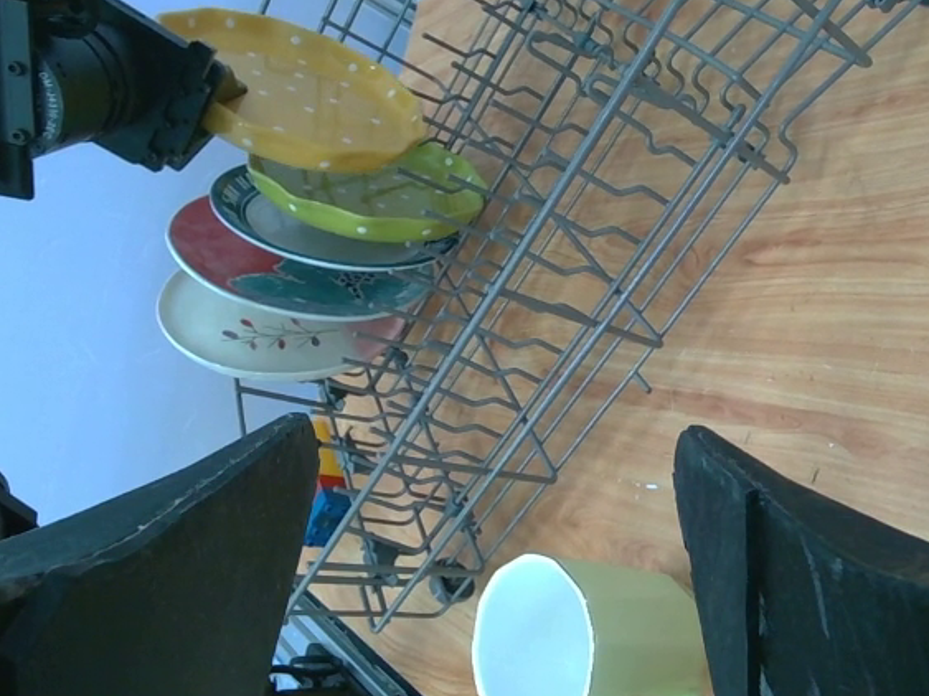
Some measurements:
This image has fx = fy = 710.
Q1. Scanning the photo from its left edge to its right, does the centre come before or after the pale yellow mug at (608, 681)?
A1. before

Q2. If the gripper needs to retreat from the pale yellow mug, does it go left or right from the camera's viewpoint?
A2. left

